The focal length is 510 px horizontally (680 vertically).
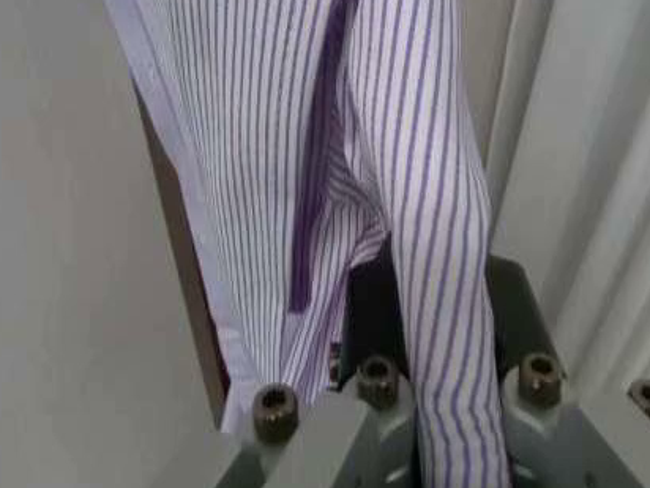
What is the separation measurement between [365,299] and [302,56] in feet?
0.145

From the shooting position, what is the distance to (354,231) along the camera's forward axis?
0.458 feet

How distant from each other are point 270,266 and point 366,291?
37 mm

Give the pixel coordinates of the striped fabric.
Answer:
(428, 272)

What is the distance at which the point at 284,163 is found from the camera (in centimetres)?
13.1

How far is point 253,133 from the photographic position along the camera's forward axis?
0.432ft

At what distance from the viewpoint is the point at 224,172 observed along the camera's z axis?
0.140 m

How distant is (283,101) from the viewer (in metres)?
0.126

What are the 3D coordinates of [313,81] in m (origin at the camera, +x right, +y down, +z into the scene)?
(-0.002, -0.028, 0.121)

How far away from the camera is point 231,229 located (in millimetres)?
144

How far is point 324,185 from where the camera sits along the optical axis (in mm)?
136

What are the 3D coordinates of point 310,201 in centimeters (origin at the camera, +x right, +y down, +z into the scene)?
(-0.4, -0.8, 13.6)

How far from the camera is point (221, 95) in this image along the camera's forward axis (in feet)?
0.439
